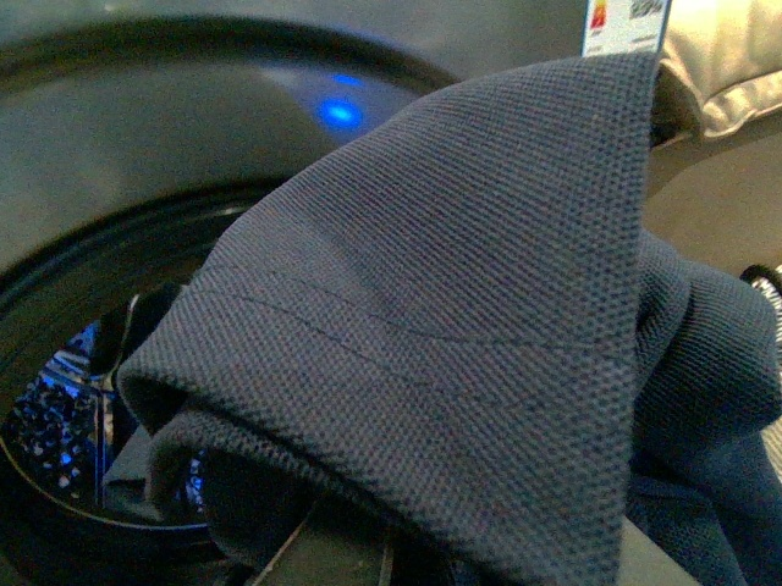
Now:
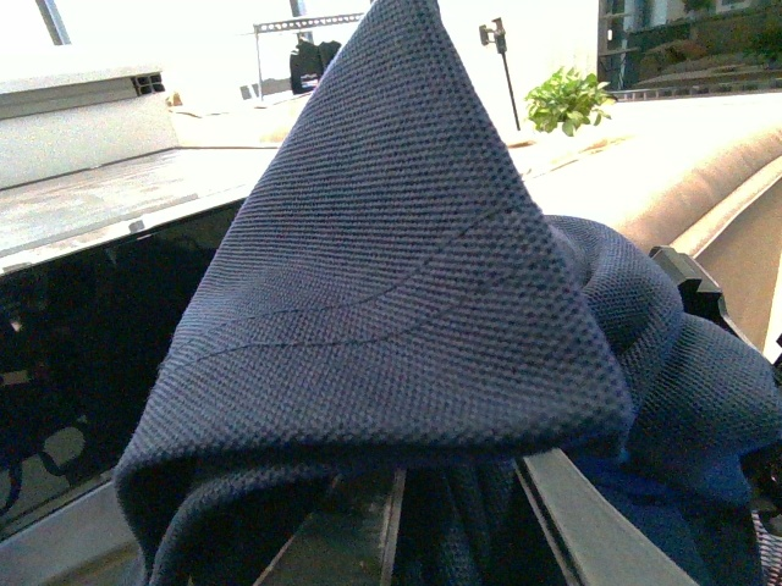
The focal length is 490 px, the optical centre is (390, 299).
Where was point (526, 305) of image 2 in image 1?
moved
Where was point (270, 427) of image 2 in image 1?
moved
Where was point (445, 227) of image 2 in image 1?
moved
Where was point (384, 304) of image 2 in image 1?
moved
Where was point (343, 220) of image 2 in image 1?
moved
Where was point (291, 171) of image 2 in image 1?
moved
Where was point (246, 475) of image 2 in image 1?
moved
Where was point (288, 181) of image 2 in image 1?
moved
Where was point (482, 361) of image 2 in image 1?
moved
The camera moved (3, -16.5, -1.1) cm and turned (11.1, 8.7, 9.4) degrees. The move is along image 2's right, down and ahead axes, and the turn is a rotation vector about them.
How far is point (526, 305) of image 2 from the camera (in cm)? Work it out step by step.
Match in image 1: it moved, so can't triangulate
Estimated depth ≈ 5.5 cm
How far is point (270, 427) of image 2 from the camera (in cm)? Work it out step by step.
Match in image 1: it moved, so can't triangulate
Estimated depth ≈ 5.8 cm
